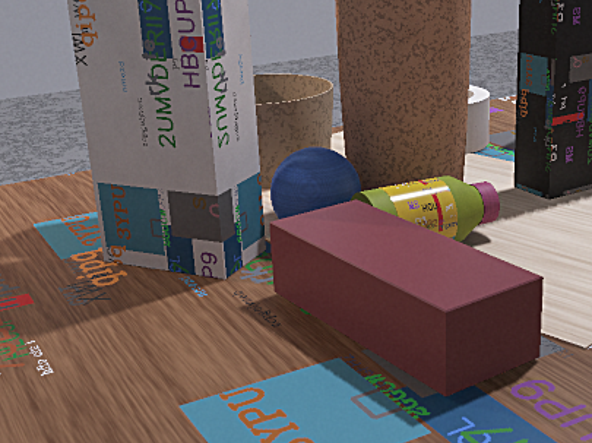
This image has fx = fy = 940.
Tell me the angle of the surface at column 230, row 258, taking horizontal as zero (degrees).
roughly 89°
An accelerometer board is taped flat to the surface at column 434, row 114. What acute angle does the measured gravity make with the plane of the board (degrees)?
roughly 2°
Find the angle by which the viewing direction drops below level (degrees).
roughly 20°
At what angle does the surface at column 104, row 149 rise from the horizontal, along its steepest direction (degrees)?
roughly 90°
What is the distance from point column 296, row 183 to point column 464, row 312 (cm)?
roughly 23 centimetres
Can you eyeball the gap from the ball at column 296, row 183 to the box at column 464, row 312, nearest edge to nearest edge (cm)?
roughly 4 centimetres
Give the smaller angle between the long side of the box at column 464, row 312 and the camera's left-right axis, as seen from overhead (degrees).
roughly 58°
